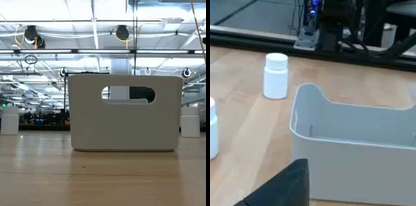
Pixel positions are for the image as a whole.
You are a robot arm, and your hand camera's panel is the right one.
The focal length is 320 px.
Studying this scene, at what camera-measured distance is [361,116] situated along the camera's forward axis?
1.417 ft

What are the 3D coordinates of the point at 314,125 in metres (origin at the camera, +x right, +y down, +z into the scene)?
(0.003, 0.032, 0.436)

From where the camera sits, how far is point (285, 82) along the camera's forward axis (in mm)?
557

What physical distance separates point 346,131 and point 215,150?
17.4cm

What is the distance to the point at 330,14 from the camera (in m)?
0.722

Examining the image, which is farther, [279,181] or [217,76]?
[217,76]

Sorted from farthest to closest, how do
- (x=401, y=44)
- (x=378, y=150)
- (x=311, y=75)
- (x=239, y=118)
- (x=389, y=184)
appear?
1. (x=401, y=44)
2. (x=311, y=75)
3. (x=239, y=118)
4. (x=389, y=184)
5. (x=378, y=150)

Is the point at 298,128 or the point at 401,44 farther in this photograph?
the point at 401,44

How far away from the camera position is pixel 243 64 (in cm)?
68.5

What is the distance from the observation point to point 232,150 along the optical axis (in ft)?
1.362

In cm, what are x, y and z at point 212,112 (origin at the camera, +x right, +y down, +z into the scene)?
(-11.5, 1.1, 37.6)

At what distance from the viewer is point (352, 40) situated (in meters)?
0.788

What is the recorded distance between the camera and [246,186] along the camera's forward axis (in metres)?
0.357

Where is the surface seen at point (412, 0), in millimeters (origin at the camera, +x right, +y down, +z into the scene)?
(442, -454, 1387)

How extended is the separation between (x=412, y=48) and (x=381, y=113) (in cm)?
36.9

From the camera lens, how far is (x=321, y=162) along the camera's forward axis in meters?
0.306

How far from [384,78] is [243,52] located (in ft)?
1.088

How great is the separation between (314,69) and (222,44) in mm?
236

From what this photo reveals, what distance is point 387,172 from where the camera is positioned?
314mm

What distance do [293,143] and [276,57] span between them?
0.873 ft

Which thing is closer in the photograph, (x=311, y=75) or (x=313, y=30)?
(x=311, y=75)

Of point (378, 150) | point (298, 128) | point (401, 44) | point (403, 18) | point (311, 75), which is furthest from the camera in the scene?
point (403, 18)

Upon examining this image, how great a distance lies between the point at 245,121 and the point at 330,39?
350mm
